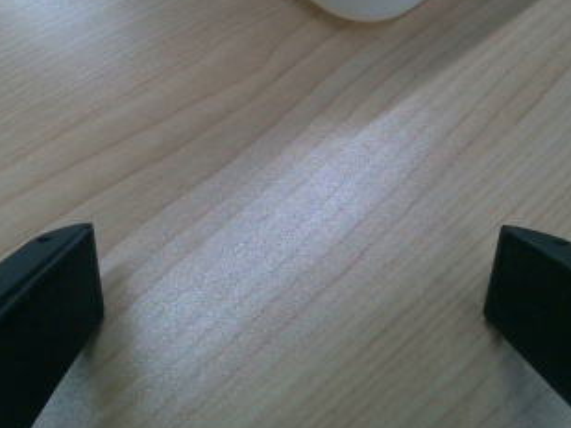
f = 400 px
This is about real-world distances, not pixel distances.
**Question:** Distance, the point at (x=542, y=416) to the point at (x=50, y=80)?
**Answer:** Around 163 mm

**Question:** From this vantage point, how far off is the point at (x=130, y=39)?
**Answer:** Around 135 mm

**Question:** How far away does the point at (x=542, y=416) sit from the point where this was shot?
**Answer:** Around 92 mm

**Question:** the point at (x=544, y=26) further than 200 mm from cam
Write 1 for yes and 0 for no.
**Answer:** 0

